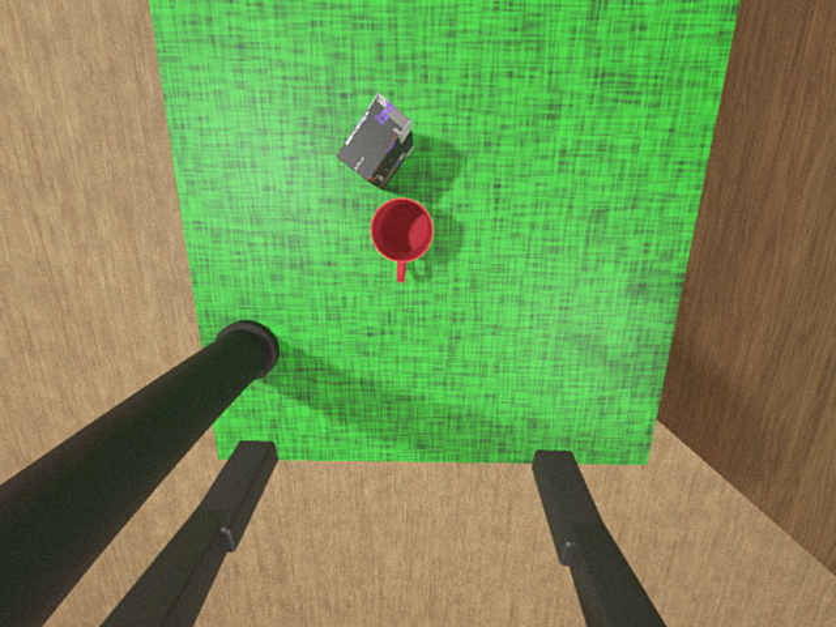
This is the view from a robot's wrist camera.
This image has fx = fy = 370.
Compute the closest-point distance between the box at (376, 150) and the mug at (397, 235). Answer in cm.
2.1
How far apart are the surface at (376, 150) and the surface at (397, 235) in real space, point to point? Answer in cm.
16.7
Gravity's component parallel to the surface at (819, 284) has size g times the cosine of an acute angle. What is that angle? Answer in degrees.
0
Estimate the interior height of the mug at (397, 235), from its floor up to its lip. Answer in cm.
8.6
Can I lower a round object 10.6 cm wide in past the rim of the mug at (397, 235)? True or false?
false
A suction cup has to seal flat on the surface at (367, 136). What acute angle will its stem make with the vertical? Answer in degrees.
0
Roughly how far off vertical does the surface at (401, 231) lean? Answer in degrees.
90
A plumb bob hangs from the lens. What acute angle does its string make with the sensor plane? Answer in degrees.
75
